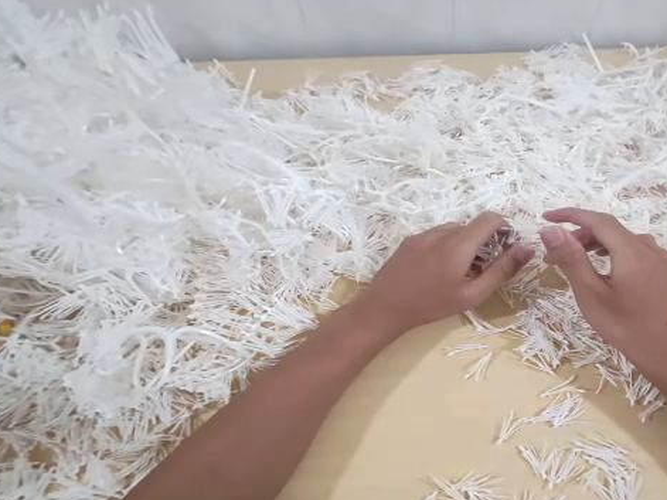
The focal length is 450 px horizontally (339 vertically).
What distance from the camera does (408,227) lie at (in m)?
0.36

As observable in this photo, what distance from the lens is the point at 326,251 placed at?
14.43 inches

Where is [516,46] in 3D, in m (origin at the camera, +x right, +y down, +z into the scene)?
(0.200, -0.285, 0.507)

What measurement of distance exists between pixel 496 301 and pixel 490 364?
0.07 meters

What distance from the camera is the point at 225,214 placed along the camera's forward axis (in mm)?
297

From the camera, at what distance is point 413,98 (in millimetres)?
473

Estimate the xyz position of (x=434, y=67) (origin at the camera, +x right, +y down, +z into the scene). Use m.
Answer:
(0.110, -0.243, 0.504)

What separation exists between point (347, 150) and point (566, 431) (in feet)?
1.05

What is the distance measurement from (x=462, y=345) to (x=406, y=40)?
1.438 ft

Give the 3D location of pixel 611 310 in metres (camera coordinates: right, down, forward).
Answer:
(0.167, 0.046, 0.238)

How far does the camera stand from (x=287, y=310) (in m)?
0.34

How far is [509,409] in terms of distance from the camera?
0.28 meters

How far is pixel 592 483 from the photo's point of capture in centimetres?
23.5

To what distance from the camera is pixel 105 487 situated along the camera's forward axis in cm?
31.7

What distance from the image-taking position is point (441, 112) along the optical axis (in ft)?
1.48
